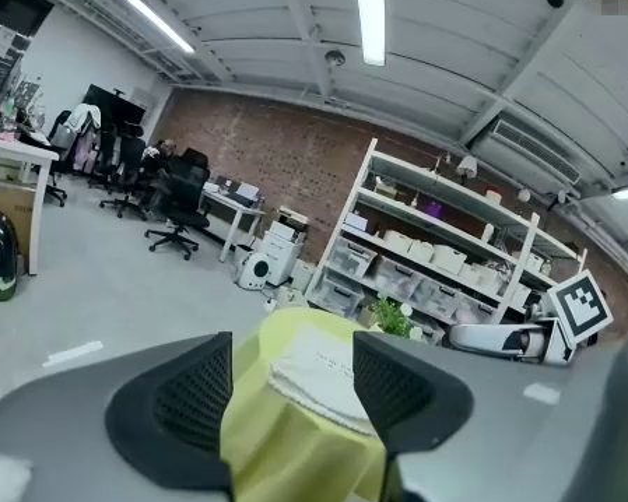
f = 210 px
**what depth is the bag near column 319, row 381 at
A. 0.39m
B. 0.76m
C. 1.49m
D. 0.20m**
A

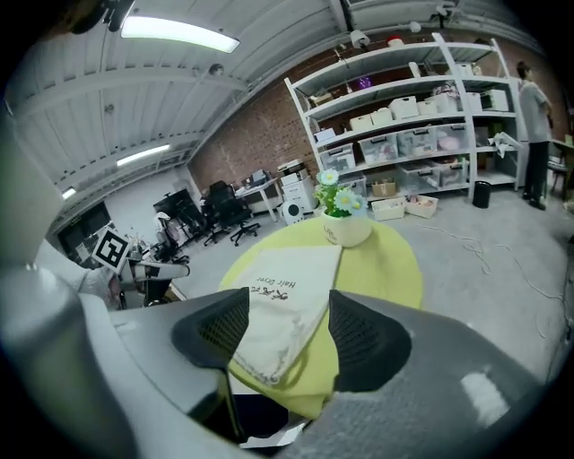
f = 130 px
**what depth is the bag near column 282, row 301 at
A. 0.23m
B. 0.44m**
A

